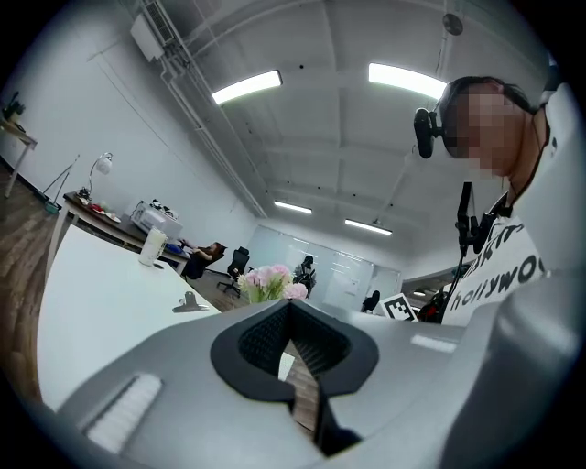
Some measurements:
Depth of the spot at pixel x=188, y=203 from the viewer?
2.81 meters
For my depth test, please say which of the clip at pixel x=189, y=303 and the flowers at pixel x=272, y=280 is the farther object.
the clip
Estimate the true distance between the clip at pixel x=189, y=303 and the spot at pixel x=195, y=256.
2.00 meters
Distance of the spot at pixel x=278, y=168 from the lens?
3.98 meters
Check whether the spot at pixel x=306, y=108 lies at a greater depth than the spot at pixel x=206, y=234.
no
